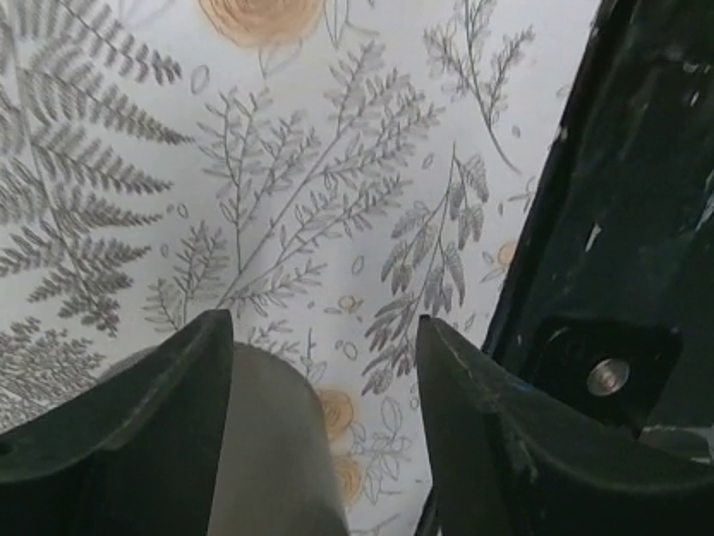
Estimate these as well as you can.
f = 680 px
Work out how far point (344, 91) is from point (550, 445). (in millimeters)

168

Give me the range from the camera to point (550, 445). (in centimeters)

7.9

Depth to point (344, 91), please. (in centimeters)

22.4

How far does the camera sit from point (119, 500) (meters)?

0.079

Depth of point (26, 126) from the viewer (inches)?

8.2

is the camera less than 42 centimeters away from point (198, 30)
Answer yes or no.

Yes

